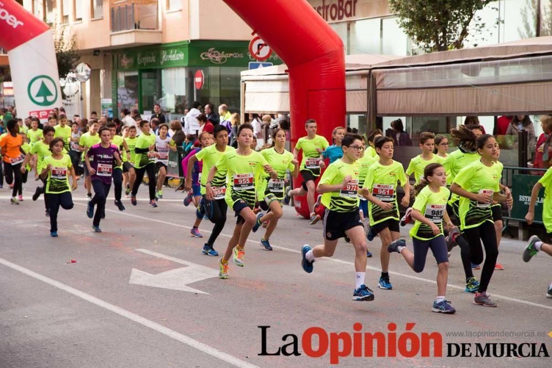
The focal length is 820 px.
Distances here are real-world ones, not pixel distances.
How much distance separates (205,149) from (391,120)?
10368 millimetres

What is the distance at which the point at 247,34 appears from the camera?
32312 millimetres

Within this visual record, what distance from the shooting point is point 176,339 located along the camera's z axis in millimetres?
6973

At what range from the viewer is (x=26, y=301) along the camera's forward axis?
27.8ft

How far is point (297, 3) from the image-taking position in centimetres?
1462

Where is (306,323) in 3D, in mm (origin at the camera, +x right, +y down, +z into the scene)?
(280, 1276, 7480)

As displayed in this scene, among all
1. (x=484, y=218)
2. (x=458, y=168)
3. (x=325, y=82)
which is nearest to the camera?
(x=484, y=218)

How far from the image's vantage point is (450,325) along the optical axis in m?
7.43

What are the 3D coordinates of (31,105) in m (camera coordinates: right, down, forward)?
(-7.99, -2.56, 26.73)

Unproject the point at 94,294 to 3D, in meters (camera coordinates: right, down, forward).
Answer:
(-1.95, 1.19, 8.80)

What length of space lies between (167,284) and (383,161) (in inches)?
113

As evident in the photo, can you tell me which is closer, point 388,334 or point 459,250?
point 388,334

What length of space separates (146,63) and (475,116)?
2293cm

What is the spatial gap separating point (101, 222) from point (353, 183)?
7636mm

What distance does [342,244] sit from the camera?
12.7 metres

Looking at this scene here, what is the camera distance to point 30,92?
87.2ft

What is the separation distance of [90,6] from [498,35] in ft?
76.7

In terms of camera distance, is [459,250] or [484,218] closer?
[484,218]

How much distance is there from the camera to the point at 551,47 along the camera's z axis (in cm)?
1261

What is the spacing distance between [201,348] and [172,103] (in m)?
28.0

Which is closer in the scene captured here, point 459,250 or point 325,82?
point 459,250

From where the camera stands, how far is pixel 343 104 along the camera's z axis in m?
15.6

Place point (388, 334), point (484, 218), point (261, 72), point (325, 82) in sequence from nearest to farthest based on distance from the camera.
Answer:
point (388, 334)
point (484, 218)
point (325, 82)
point (261, 72)
